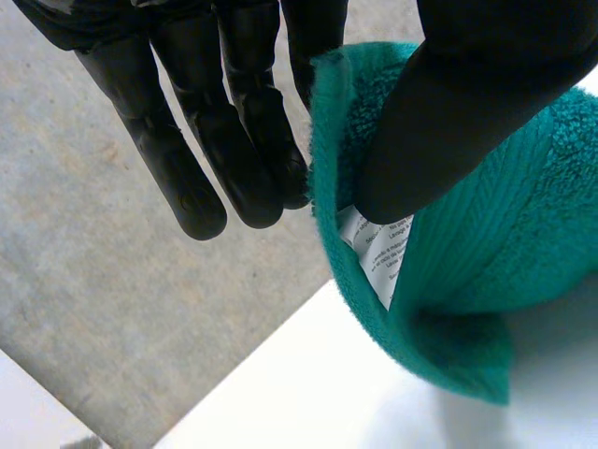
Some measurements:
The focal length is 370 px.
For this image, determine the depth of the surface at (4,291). 0.563 m.
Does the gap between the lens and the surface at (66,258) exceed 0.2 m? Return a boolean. True
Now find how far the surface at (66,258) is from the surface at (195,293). 0.209 m.
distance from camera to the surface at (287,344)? 0.563 m.
